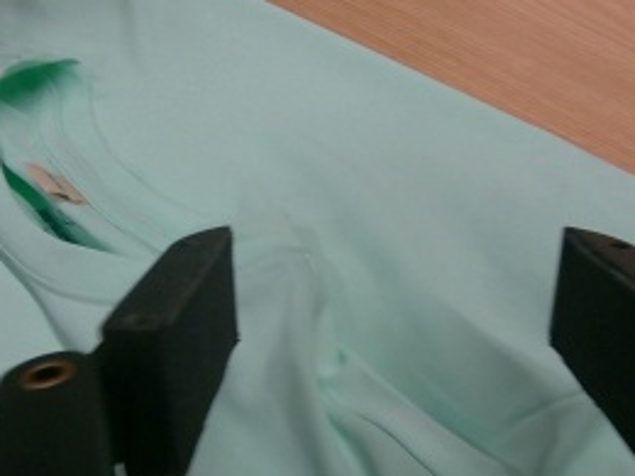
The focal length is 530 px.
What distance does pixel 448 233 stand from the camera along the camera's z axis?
0.510ft

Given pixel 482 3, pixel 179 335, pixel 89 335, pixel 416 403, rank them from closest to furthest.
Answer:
pixel 179 335 → pixel 416 403 → pixel 89 335 → pixel 482 3

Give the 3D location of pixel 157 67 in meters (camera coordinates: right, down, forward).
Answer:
(-0.064, -0.069, 0.216)

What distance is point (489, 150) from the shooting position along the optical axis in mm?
173

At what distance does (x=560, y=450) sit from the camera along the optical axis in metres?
0.110

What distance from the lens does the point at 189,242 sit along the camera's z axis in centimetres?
9.3

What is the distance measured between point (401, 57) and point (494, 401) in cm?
14.6

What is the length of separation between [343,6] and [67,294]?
0.545 feet

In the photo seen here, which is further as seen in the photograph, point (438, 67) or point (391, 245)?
point (438, 67)

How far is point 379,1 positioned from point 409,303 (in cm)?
15.4

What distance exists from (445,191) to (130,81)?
0.132 m

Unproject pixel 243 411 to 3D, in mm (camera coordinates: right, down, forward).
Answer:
(-15, 36, 110)

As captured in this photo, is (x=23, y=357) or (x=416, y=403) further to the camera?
(x=23, y=357)

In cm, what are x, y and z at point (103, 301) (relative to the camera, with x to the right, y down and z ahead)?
(-5.6, 1.7, 14.2)

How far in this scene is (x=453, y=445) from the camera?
0.326 ft

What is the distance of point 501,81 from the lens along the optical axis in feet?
0.636

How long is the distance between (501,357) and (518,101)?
0.109 m

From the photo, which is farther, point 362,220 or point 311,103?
point 311,103

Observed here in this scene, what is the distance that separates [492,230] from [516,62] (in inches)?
3.32

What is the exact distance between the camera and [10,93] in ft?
0.681

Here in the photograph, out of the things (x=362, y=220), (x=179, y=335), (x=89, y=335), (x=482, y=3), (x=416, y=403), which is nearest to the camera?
(x=179, y=335)

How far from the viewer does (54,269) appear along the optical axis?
15.7cm

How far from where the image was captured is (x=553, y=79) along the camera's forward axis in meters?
0.193
